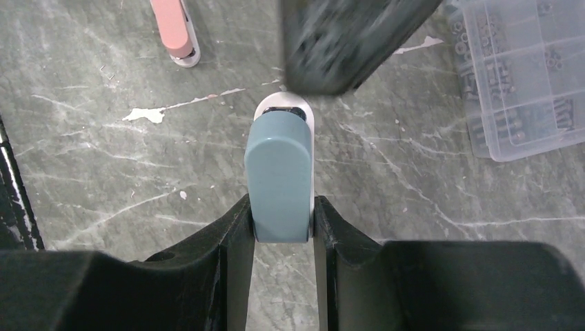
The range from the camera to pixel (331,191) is 12.1 inches.
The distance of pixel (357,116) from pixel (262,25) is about 5.1 inches.
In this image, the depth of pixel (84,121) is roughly 10.9 inches.
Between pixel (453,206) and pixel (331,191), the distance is 5.4 inches.
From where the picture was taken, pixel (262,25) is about 11.5 inches away.
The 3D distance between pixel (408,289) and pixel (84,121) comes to 12.8 inches.
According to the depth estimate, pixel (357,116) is 12.1 inches from the camera.
